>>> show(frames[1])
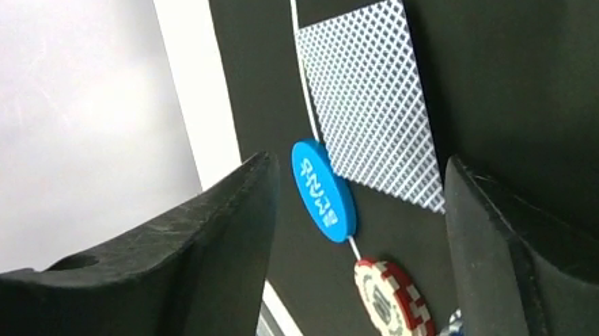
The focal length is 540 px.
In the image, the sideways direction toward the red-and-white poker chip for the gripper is right.
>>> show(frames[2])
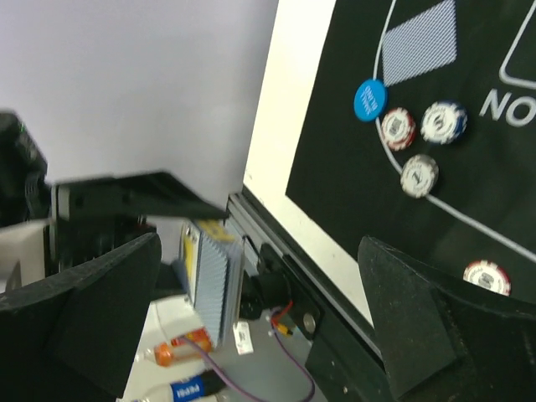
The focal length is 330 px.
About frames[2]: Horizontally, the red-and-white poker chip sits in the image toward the right.
